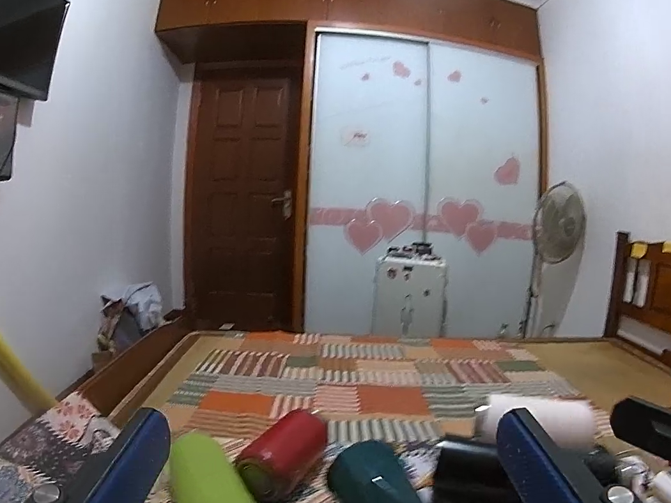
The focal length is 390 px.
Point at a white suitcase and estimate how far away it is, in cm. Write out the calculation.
Location: (409, 306)
Opposite edges: (374, 291), (445, 294)
Size in the image = √((445 - 374)² + (294 - 291)²) = 71 px
Real size ≈ 36.4 cm
Depth = focal length · real size / size in the image = 390 · 36.4 / 71 = 199.9 cm
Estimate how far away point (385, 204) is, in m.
2.260
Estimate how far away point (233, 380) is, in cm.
107.2
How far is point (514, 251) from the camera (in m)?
2.313
